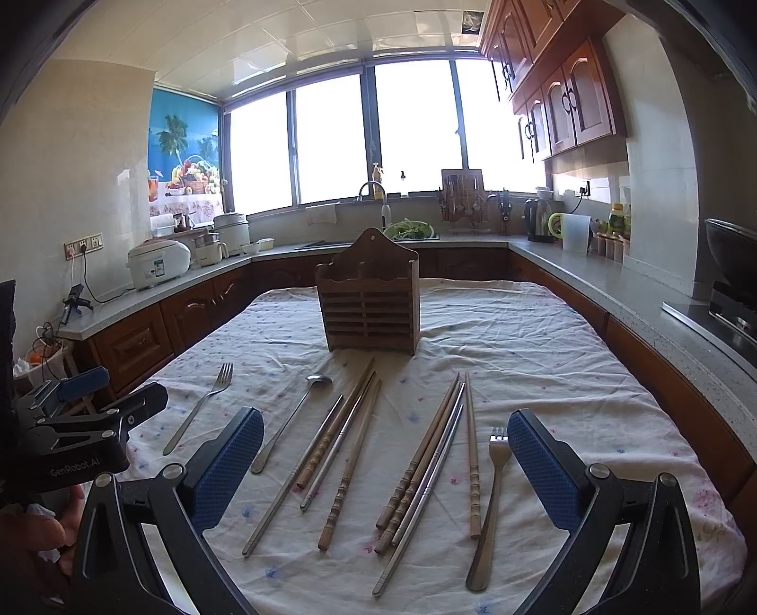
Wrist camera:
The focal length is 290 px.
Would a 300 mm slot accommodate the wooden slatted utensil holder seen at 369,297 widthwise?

Yep.

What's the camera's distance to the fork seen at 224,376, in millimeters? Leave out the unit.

392

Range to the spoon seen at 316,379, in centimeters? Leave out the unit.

37

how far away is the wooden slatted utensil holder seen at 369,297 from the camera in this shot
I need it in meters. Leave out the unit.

0.42

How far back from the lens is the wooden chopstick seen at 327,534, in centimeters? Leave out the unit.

17

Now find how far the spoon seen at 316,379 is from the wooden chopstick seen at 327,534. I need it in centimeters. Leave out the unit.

22

